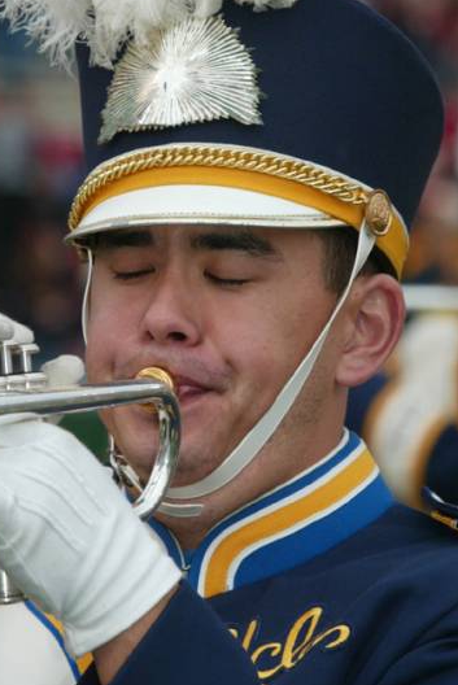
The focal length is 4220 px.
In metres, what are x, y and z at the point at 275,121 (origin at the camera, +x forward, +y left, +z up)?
(4.56, -0.05, 0.24)

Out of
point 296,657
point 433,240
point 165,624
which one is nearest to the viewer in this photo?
point 165,624

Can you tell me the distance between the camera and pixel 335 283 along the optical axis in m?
4.66

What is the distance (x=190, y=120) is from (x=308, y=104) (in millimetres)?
130

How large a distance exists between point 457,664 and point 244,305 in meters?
0.55

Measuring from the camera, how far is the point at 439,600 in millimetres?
4291

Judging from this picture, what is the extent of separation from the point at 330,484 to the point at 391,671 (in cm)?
55

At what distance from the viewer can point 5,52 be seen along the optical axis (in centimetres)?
2566

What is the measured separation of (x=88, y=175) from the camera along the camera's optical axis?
4.84 metres

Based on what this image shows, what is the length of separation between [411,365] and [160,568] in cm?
804

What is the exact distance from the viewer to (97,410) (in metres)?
4.24

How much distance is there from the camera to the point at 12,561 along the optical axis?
3.74m

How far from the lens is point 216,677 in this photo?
3.68 metres

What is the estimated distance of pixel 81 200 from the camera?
4.84m

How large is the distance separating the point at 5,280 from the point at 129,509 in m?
15.8

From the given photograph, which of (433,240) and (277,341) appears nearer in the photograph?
(277,341)

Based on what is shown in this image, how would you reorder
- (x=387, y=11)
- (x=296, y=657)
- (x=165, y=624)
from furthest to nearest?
(x=387, y=11) > (x=296, y=657) > (x=165, y=624)

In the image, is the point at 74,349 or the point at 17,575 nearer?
the point at 17,575

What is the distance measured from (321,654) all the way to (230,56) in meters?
0.69

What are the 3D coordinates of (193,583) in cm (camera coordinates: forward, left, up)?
(471, 4, -27)

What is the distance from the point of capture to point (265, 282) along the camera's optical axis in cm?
453

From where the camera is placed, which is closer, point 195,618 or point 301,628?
point 195,618

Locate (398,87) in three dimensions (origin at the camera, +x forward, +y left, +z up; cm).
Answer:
(475, -19, 29)
